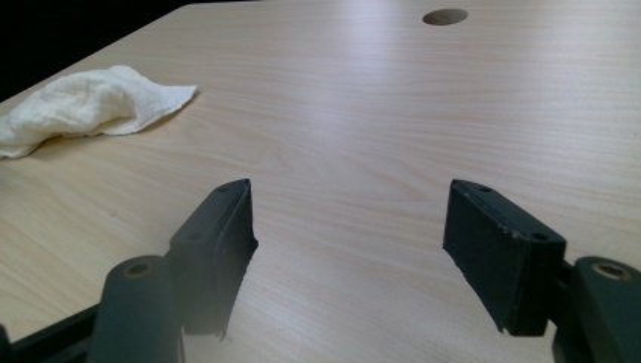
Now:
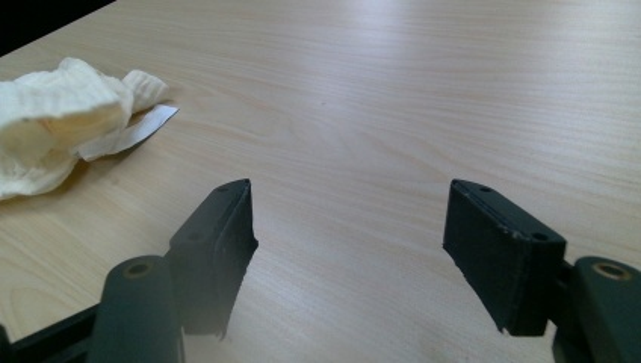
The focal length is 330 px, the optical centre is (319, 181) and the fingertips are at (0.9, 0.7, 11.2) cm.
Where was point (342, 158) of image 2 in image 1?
[327, 182]
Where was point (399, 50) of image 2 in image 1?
[381, 77]
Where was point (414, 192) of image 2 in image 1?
[396, 212]
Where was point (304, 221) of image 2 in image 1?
[291, 243]
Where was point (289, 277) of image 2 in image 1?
[277, 298]
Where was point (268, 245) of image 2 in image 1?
[257, 268]
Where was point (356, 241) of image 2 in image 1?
[339, 260]
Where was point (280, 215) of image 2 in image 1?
[268, 239]
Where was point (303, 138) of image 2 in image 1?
[290, 164]
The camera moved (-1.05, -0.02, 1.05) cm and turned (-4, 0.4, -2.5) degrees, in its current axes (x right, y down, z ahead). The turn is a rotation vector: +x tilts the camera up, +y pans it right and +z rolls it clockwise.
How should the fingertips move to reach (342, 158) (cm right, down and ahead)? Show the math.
Same point in image 1: (327, 182)
Lens distortion: small
With the camera's turn undone = (327, 182) rotated by (4, -0.4, 2.5) degrees = (325, 159)
Parallax in x = 325 - 342 = -17 px
Pixels from centre = 325 - 319 = 6 px
Depth = (focal length * move right - pixels from centre * move ahead) / parallax = (330 * (-1.05) - 6 * 1.05) / (-17) = (-346.5 - 6.3) / (-17) = -352.8 / (-17) = 20.8 cm
Right of the camera = (x - centre x) * depth / focal length = (342 - 319) * 20.8 / 330 = 1.4 cm
Down from the camera = (y - centre y) * depth / focal length = (158 - 181) * 20.8 / 330 = -1.4 cm
Offset = (right, down, depth) - fingertips = (1.4, -1.4, 20.8) - (0.9, 0.7, 11.2) = (0.5, -2.1, 9.6) cm
Between the fingers? no
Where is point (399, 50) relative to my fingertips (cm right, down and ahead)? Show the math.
Same point in image 1: (381, 77)
Lens distortion: small
With the camera's turn undone = (381, 77) rotated by (4, -0.4, 2.5) degrees = (385, 54)
Parallax in x = 385 - 399 = -14 px
Pixels from centre = 385 - 319 = 66 px
Depth = (focal length * move right - pixels from centre * move ahead) / parallax = (330 * (-1.05) - 66 * 1.05) / (-14) = (-346.5 - 69.3) / (-14) = -415.8 / (-14) = 29.7 cm
Right of the camera = (x - centre x) * depth / focal length = (399 - 319) * 29.7 / 330 = 7.2 cm
Down from the camera = (y - centre y) * depth / focal length = (50 - 181) * 29.7 / 330 = -11.8 cm
Offset = (right, down, depth) - fingertips = (7.2, -11.8, 29.7) - (0.9, 0.7, 11.2) = (6.3, -12.5, 18.5) cm
Between the fingers? no
